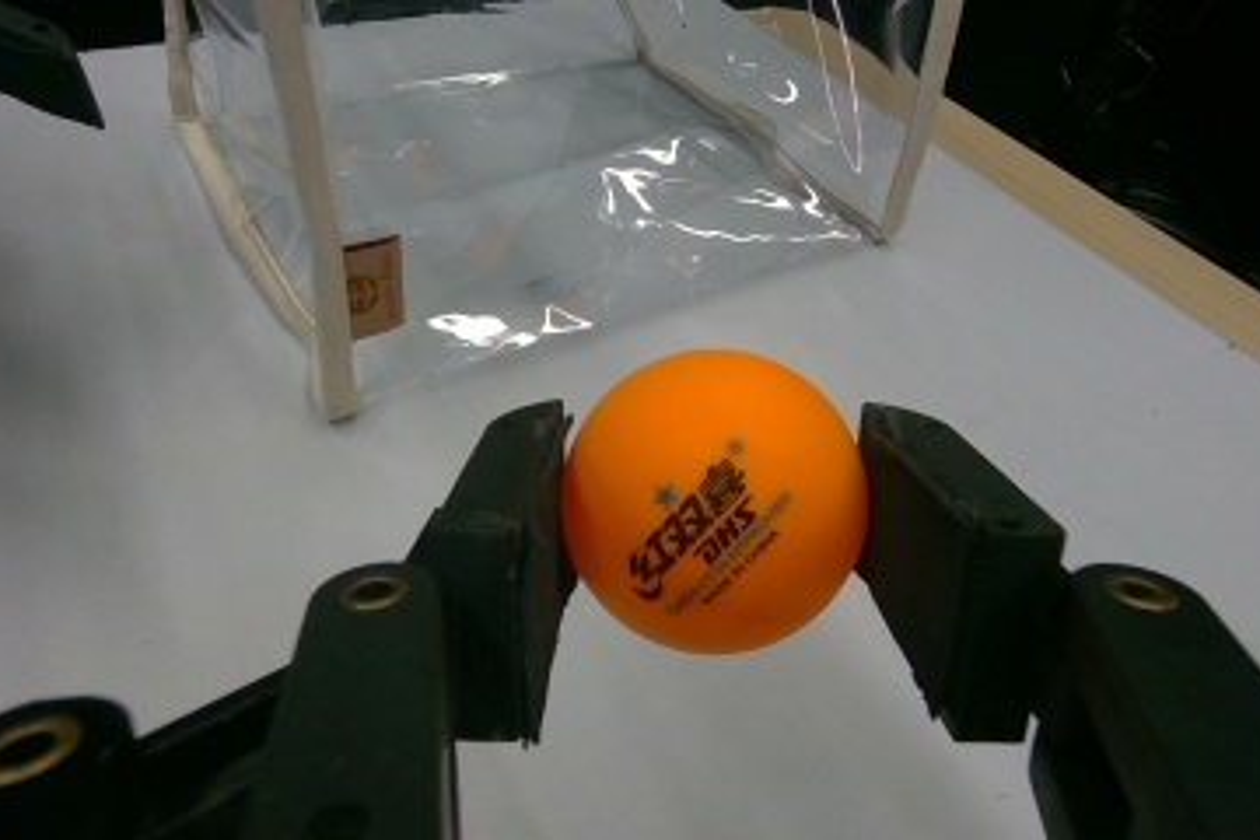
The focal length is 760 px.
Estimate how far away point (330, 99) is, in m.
0.368
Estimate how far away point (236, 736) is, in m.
0.064
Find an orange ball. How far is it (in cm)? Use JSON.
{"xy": [715, 481], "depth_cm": 7.3}
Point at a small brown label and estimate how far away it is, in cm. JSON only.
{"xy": [369, 257], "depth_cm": 20.8}
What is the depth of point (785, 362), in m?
0.282
